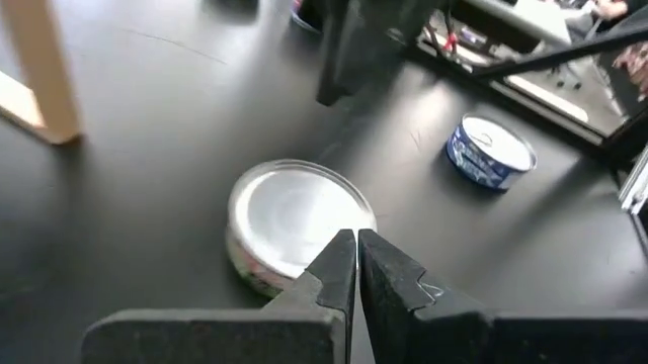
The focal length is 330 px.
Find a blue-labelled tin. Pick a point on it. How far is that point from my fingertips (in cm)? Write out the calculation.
Where the fingertips would meet: pixel (357, 242), depth ≈ 11.0 cm
Blue-labelled tin: pixel (491, 155), depth ≈ 32.1 cm
Forward = object depth - fingertip depth = 32.1 - 11.0 = 21.1 cm
Right of the fingertips ≈ 15.2 cm
Down from the fingertips ≈ -4.8 cm
Total distance = √(forward² + right² + down²) = √(21.1² + 15.2² + (-4.8)²) = 26.4 cm
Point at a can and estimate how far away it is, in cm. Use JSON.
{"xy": [268, 197], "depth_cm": 19.4}
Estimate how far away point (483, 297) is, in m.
0.239
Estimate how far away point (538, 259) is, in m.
0.289
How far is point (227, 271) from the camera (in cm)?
18.9
